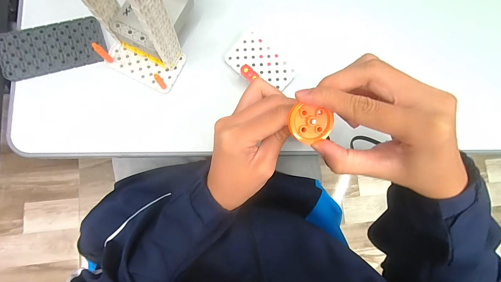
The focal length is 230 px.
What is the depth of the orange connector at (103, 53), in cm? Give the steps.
Opposite edges: (91, 42), (112, 62)
Physical size ≈ 2.9 cm
Size in pixels = √((112 − 91)² + (62 − 42)²) = 29 px
Depth = focal length × physical size / size in pixels = 230 × 2.9 / 29 = 23.0 cm
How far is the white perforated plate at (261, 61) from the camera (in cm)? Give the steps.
Opposite edges: (237, 39), (289, 83)
Physical size ≈ 7.8 cm
Size in pixels = √((289 − 237)² + (83 − 39)²) = 68 px
Depth = focal length × physical size / size in pixels = 230 × 7.8 / 68 = 26.4 cm
